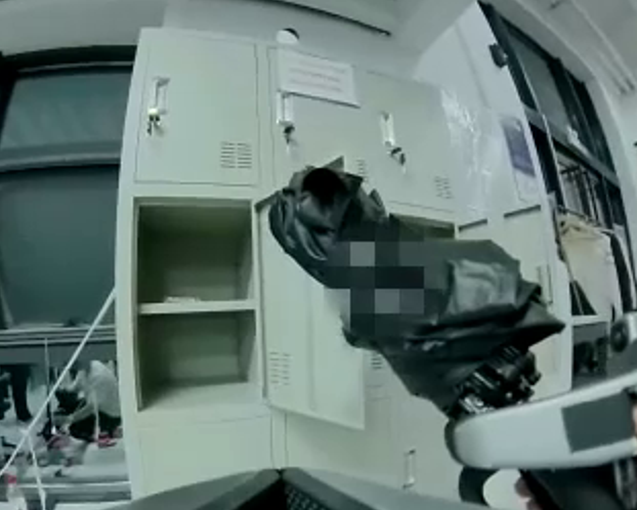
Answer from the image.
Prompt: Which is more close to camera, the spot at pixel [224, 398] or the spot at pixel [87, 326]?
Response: the spot at pixel [224, 398]

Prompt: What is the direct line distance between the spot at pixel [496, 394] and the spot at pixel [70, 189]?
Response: 156.9 centimetres

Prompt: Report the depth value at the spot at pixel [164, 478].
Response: 42.6 centimetres

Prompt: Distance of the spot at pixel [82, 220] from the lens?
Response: 111.1 centimetres

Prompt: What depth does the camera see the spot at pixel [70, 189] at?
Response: 111.1 centimetres

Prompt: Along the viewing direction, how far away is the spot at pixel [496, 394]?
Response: 13.3 centimetres

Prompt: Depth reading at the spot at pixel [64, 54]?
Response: 118.1 centimetres

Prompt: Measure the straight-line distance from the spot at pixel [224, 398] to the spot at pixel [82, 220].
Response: 108.1 centimetres

